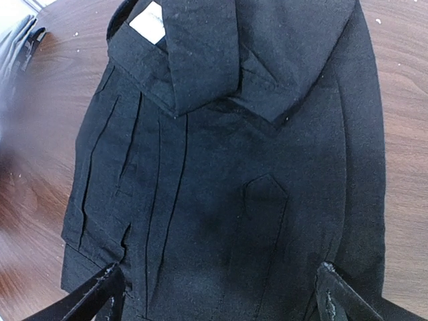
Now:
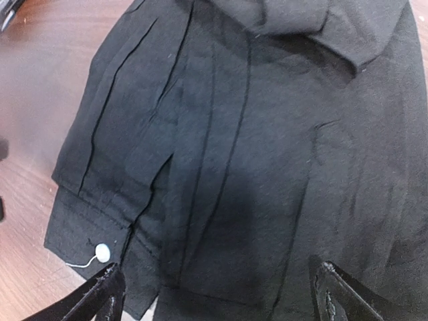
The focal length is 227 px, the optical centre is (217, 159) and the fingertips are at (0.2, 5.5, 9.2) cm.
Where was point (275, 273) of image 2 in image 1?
[215, 309]
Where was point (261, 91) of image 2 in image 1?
[195, 158]
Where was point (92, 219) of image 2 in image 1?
[89, 268]
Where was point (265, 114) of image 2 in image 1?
[198, 180]
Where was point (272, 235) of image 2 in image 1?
[211, 280]
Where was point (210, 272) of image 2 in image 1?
[168, 306]
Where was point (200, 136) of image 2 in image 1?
[148, 206]
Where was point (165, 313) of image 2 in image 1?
out of view
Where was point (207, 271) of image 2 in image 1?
[166, 305]
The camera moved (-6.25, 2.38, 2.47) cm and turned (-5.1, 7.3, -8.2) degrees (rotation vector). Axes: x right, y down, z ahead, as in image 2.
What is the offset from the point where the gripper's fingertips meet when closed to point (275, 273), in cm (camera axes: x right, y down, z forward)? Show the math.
Same point in image 1: (215, 309)
Lens distortion: too large to triangulate
Estimated depth ≈ 10.6 cm
Right of the camera ≈ 3.0 cm
Down from the camera ≈ 6.0 cm
Offset = (right, down, depth) - fingertips = (3.0, 6.0, 10.6) - (0.2, 5.5, 9.2) = (2.8, 0.5, 1.4) cm
Between the fingers? maybe
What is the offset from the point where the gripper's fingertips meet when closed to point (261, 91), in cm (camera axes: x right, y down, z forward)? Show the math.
Same point in image 1: (195, 158)
Lens distortion: small
With the camera's turn undone = (195, 158) rotated by (5.1, -7.3, 8.2) degrees = (167, 132)
Parallax in x = 167 - 261 = -94 px
Pixels from centre = 167 - 217 = -50 px
Depth = (focal length · move right - pixels from centre · move ahead) / parallax = (227 · (-6.25) - (-50) · 2.47) / (-94) = (-1418.75 - (-123.5)) / (-94) = -1295.25 / (-94) = 13.8 cm
Right of the camera ≈ 2.8 cm
Down from the camera ≈ -4.3 cm
Offset = (right, down, depth) - fingertips = (2.8, -4.3, 13.8) - (0.2, 5.5, 9.2) = (2.6, -9.8, 4.6) cm
Between the fingers? no
